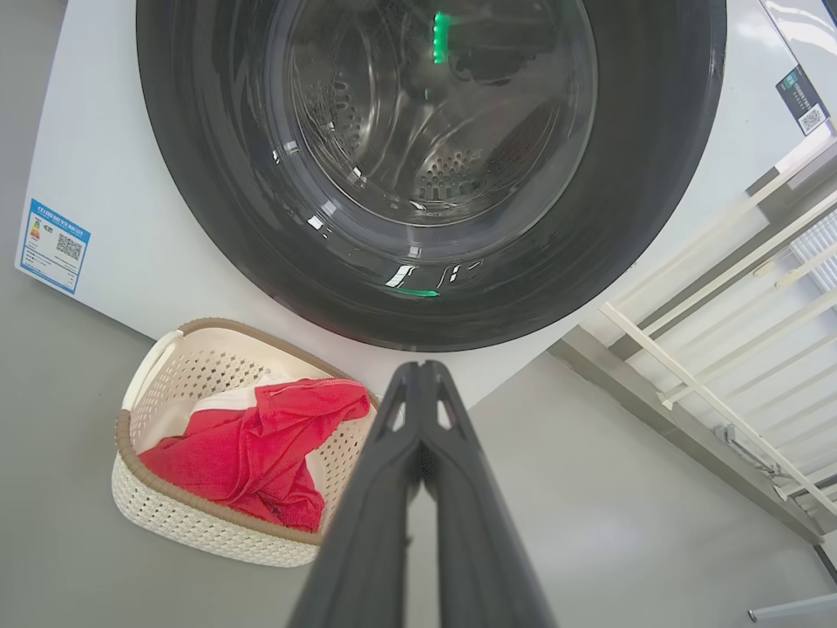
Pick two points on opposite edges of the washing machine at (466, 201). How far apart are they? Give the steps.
Real size ≈ 74.5 cm
Endpoints: (25, 201), (729, 201)
Apparent size = 729 - 25 = 704 px
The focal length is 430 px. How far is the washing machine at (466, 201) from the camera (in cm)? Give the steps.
Distance from the camera = focal length × real size / apparent size = 430 × 74.5 / 704 = 45.5 cm
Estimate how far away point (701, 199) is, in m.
0.429
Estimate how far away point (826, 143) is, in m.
1.108
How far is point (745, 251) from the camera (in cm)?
142.9
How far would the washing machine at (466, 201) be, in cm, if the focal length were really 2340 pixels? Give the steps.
Distance from the camera = focal length × real size / apparent size = 2340 × 74.5 / 704 = 247.6 cm
